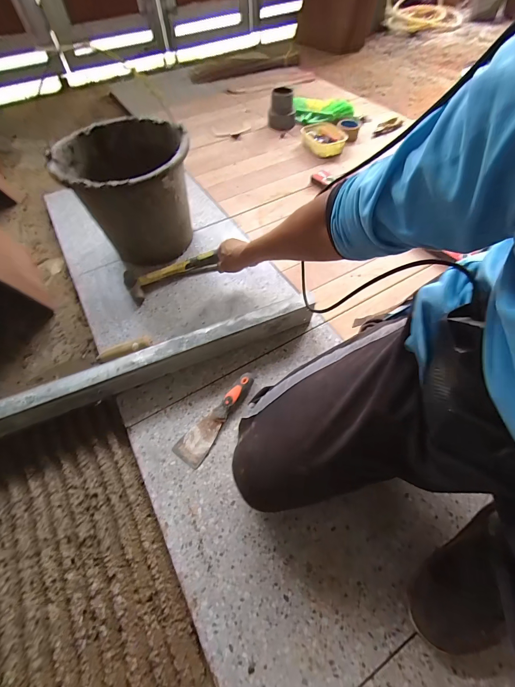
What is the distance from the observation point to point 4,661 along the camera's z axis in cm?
42.1

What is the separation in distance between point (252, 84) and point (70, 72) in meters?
1.23

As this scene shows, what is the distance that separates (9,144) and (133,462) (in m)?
1.68

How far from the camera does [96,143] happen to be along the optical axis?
0.79 metres

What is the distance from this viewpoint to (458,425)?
29.9cm

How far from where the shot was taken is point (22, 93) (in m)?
1.73

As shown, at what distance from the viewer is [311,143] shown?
3.765ft

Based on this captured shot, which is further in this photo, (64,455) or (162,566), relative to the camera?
(64,455)

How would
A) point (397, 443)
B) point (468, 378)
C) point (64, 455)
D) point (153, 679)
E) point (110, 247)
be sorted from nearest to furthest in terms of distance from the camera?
point (468, 378), point (397, 443), point (153, 679), point (64, 455), point (110, 247)

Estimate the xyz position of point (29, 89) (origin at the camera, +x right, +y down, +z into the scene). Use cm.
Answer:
(-132.8, -147.8, 171.2)

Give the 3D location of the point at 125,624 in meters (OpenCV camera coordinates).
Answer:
(-0.197, 0.418, 0.438)

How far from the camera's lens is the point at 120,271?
0.85 meters

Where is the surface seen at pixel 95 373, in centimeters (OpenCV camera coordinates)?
(-31.6, 5.8, 57.4)

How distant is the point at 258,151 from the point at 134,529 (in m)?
1.30

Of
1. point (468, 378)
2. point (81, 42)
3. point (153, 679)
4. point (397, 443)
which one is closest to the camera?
point (468, 378)

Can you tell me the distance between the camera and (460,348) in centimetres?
29.0

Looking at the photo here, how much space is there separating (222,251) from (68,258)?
0.55m

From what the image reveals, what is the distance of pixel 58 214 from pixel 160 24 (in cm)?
169.8

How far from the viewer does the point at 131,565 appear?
1.564 ft

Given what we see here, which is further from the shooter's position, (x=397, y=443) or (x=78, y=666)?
(x=78, y=666)

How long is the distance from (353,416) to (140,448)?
1.377 ft

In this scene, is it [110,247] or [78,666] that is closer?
[78,666]

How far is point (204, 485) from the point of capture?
52.9cm
